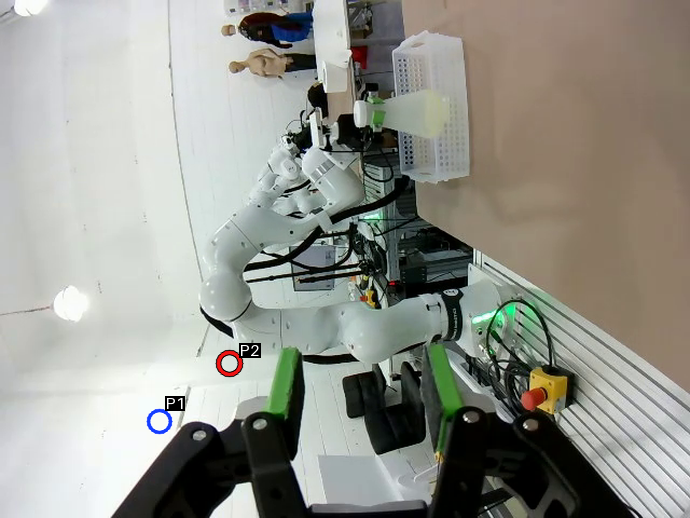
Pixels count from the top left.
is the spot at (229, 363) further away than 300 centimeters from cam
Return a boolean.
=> True
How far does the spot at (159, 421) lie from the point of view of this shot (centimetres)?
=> About 288.7 centimeters.
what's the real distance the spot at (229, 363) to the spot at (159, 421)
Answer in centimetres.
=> About 98.0 centimeters.
